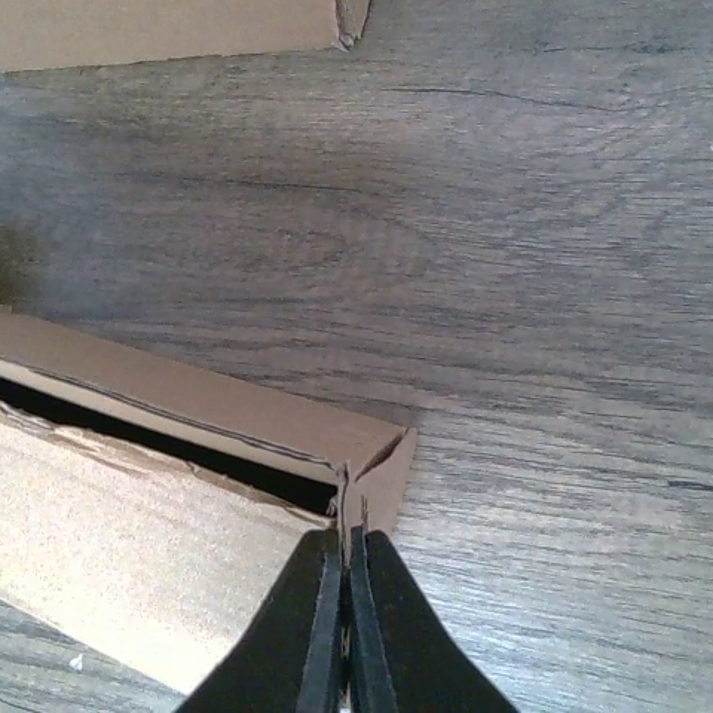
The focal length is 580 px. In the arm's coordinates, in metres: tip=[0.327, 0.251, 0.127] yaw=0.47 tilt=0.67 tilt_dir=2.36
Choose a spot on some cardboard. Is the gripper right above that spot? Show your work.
Cardboard: pixel (31, 33)
Going straight down, the gripper lands at: (343, 565)
Offset right in the picture ≈ -0.164 m
Offset up in the picture ≈ 0.205 m
Picture right, in the arm's axes = (cos(yaw), sin(yaw)) = (cos(0.47), sin(0.47)) = (0.892, 0.453)
Picture up, in the arm's axes = (-sin(yaw), cos(yaw)) = (-0.453, 0.892)
Move = offset right * picture right + offset up * picture up = -0.164 * (0.892, 0.453) + 0.205 * (-0.453, 0.892) = (-0.239, 0.109) m
Target = tip + move = (0.327, 0.251) + (-0.239, 0.109) = (0.088, 0.360) m
Length of the move = sqrt((-0.239)^2 + 0.109^2) = 0.263 m
Lined up (within 0.02 m)? 0.263 >= 0.02, so no
